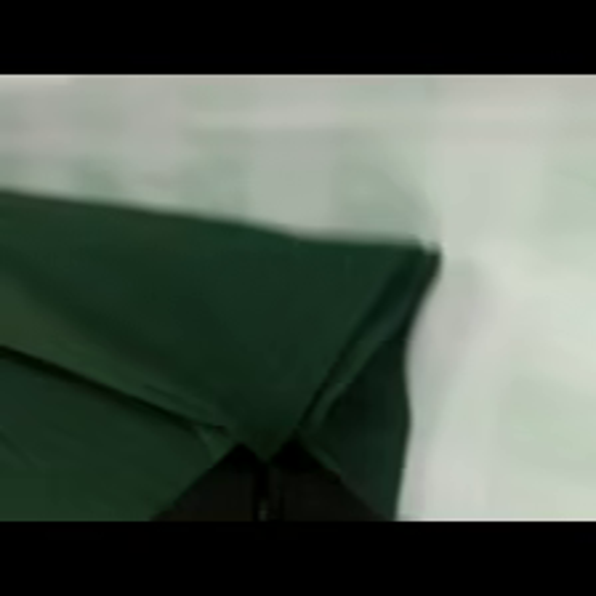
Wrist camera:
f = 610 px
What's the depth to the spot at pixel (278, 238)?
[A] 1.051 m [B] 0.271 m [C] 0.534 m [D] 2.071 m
[B] 0.271 m
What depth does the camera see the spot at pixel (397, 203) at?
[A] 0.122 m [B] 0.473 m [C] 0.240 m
[C] 0.240 m
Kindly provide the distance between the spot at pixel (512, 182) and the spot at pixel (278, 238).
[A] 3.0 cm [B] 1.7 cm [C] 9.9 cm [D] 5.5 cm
[C] 9.9 cm
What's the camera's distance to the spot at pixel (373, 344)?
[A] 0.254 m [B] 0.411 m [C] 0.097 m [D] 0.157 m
[A] 0.254 m
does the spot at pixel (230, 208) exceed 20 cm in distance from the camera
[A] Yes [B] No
[A] Yes
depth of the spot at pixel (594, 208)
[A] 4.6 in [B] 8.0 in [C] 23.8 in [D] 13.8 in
[B] 8.0 in
